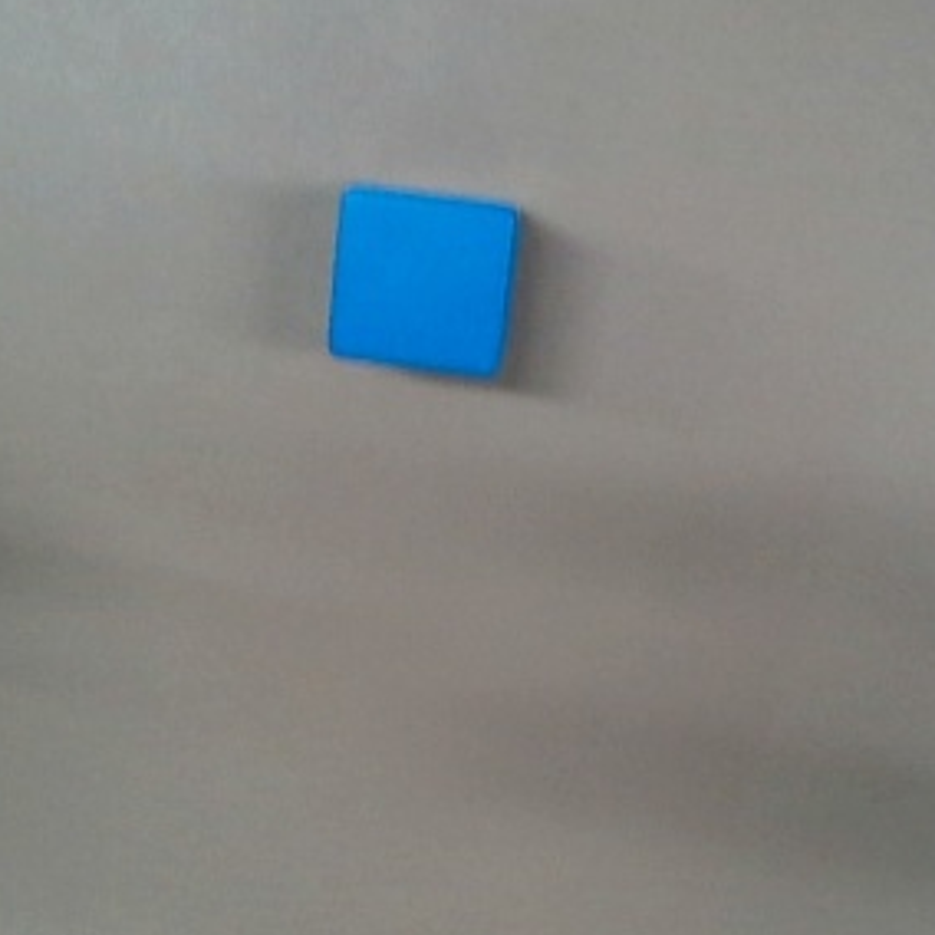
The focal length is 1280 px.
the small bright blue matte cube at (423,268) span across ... 0.05 metres.
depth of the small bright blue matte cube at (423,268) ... 0.36 metres.
